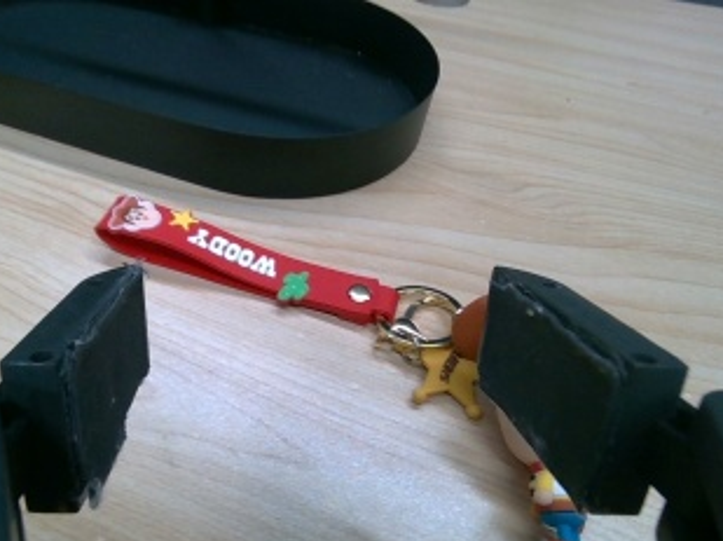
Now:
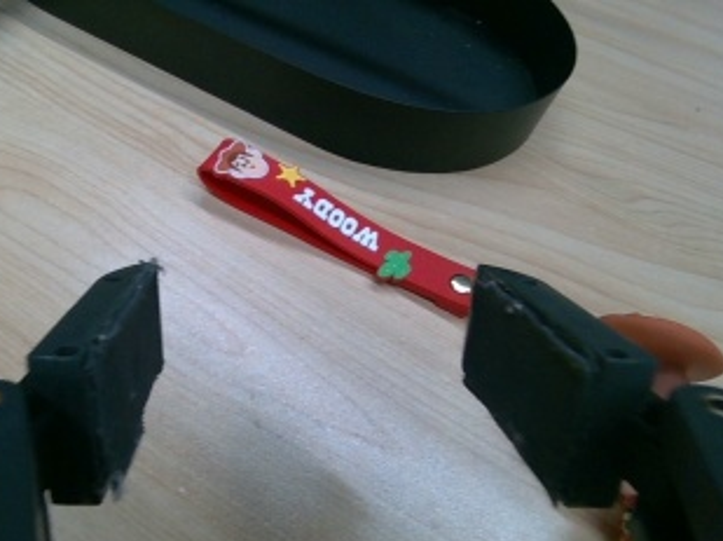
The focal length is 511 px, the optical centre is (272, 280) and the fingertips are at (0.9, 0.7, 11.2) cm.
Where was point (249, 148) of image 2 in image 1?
[141, 201]
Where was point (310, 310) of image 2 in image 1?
[216, 343]
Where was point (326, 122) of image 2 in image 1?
[215, 165]
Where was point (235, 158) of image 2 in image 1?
[128, 212]
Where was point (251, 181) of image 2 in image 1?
[146, 231]
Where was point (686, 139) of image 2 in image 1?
[561, 127]
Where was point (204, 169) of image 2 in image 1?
[101, 228]
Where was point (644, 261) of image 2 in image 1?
[534, 243]
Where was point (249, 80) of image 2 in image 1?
[138, 139]
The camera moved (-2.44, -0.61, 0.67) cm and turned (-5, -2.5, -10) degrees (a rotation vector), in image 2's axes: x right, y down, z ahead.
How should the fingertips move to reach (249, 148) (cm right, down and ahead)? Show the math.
Same point in image 1: (141, 201)
Lens distortion: small
Without the rotation = (141, 201) rotated by (5, 2.5, 10) degrees = (182, 136)
Shift in x = 182 - 249 = -67 px
Pixels from centre = 182 - 272 = -90 px
Depth = (focal length * move right - pixels from centre * move ahead) / shift = (511 * (-2.44) - (-90) * 0.67) / (-67) = (-1246.84 - (-60.3)) / (-67) = -1186.54 / (-67) = 17.7 cm
Right of the camera = (x - centre x) * depth / focal length = (249 - 272) * 17.7 / 511 = -0.8 cm
Down from the camera = (y - centre y) * depth / focal length = (148 - 280) * 17.7 / 511 = -4.6 cm
From the fingertips = (right, down, depth) - fingertips = (-0.8, -4.6, 17.7) - (0.9, 0.7, 11.2) = (-1.7, -5.3, 6.5) cm
Between the fingers? no
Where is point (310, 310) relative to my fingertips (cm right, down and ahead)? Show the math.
Same point in image 1: (216, 343)
Lens distortion: small
Without the rotation = (216, 343) rotated by (5, 2.5, 10) degrees = (233, 290)
Shift in x = 233 - 310 = -77 px
Pixels from centre = 233 - 272 = -39 px
Depth = (focal length * move right - pixels from centre * move ahead) / shift = (511 * (-2.44) - (-39) * 0.67) / (-77) = (-1246.84 - (-26.13)) / (-77) = -1220.71 / (-77) = 15.9 cm
Right of the camera = (x - centre x) * depth / focal length = (310 - 272) * 15.9 / 511 = 1.2 cm
Down from the camera = (y - centre y) * depth / focal length = (310 - 280) * 15.9 / 511 = 0.9 cm
From the fingertips = (right, down, depth) - fingertips = (1.2, 0.9, 15.9) - (0.9, 0.7, 11.2) = (0.3, 0.2, 4.7) cm
Between the fingers? no
